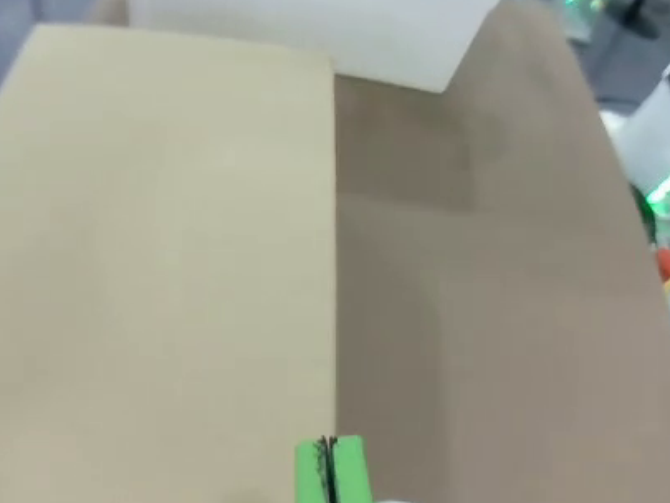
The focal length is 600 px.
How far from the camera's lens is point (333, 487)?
0.121 m

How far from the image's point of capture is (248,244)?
0.986 feet

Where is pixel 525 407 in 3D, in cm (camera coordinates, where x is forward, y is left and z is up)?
(42.6, -14.5, -11.5)

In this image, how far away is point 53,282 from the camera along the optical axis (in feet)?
0.855

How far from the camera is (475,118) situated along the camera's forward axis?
0.605 meters

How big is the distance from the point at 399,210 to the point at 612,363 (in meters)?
0.227

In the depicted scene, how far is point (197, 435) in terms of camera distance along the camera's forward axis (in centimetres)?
23.8

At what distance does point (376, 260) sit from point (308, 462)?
1.132 ft

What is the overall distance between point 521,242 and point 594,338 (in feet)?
0.351

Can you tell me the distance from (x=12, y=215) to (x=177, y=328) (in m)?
0.108

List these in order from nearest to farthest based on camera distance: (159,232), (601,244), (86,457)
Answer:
(86,457), (159,232), (601,244)

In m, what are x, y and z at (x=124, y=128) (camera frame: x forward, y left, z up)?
(0.326, 0.120, 0.073)

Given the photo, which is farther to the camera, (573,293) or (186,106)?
(573,293)

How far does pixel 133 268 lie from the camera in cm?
27.6

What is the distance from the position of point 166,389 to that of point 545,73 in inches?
24.86

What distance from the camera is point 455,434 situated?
40.0 cm

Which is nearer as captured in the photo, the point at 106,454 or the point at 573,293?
the point at 106,454

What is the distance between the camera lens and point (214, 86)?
0.363 metres

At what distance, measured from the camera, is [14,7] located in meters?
1.900

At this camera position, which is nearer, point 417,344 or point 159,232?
point 159,232

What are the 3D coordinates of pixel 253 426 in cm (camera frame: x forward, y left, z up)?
(24.8, 3.5, -7.5)

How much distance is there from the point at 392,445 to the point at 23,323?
24.9 cm

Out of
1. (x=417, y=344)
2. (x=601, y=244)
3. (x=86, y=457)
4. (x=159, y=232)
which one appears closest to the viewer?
(x=86, y=457)
